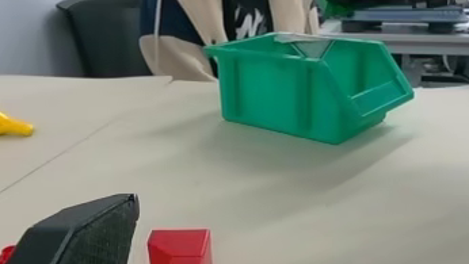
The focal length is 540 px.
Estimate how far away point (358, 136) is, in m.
0.52
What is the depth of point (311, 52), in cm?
60.9
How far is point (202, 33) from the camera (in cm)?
91.4
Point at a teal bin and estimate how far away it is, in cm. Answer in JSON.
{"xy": [323, 90], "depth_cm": 48.3}
